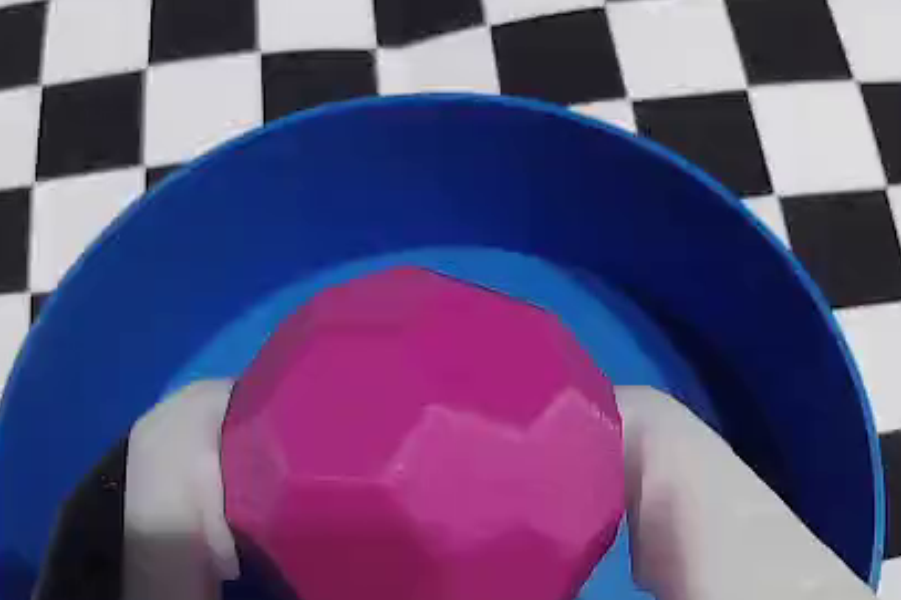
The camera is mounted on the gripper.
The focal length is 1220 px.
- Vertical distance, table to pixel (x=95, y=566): 7.5 centimetres
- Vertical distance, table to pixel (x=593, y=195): 2.7 centimetres
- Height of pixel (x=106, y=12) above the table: 0.0 centimetres
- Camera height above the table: 16.5 centimetres
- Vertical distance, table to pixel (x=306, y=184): 2.8 centimetres
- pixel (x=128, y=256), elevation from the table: 3.6 centimetres
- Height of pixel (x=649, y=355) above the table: 0.0 centimetres
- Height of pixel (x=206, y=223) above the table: 3.0 centimetres
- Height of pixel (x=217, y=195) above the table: 3.4 centimetres
